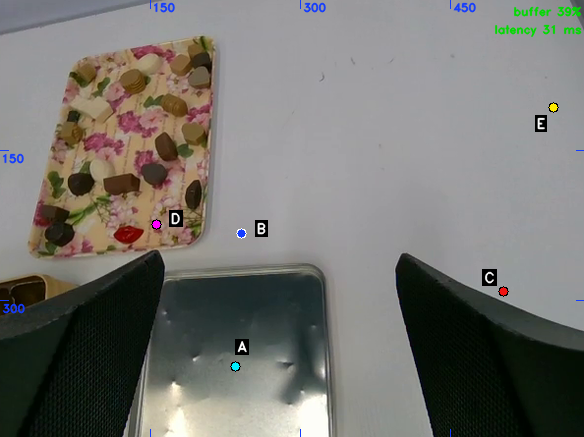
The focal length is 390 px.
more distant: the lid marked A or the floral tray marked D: the floral tray
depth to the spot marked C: 0.34m
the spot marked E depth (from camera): 0.40m
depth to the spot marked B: 0.41m
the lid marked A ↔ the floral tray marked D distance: 0.18m
